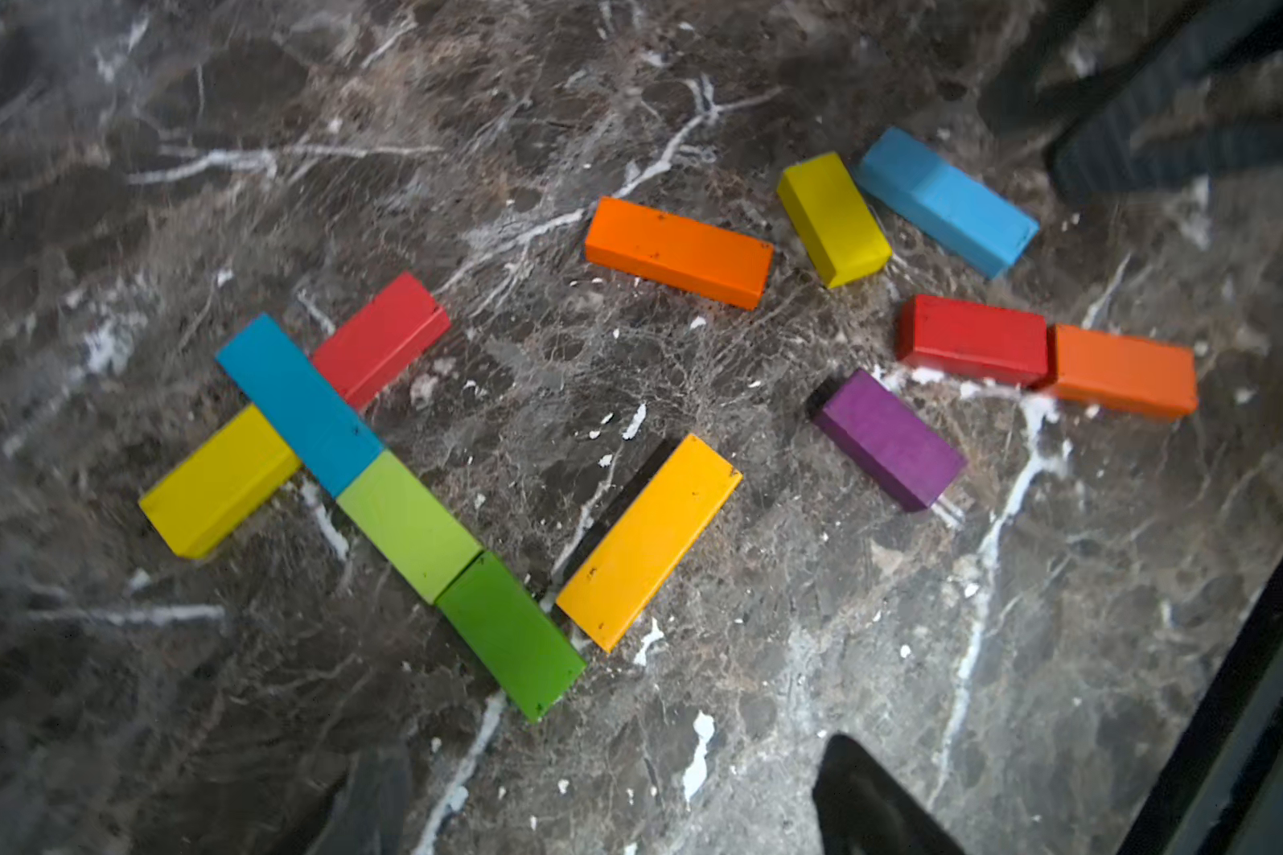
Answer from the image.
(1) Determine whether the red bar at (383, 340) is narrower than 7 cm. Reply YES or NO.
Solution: YES.
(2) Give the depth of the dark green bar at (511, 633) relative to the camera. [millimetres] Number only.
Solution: 216
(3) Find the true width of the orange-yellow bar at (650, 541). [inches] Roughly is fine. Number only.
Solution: 1
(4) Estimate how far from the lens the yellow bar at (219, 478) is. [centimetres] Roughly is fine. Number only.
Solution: 23
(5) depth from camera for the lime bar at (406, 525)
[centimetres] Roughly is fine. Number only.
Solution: 23
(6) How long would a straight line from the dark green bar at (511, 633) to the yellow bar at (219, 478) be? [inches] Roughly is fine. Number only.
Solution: 6
